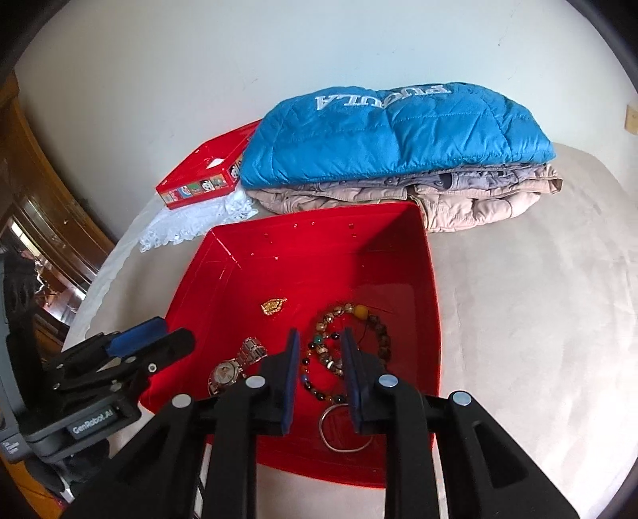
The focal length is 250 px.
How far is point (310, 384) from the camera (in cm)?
20.7
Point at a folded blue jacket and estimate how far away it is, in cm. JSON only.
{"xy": [394, 132], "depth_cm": 26.4}
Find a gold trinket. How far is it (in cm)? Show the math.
Pixel: (273, 306)
Edge pixels: (262, 311), (286, 300)
Size in the image = √((286 - 262)² + (311 - 300)²) = 26 px
True size ≈ 3.0 cm
Depth = focal length · true size / size in the image = 250 · 3.0 / 26 = 28.8 cm
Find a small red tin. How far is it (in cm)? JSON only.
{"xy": [207, 175], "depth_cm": 41.3}
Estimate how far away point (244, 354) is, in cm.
22.7
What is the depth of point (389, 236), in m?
0.26
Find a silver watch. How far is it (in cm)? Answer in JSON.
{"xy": [231, 369], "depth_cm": 22.2}
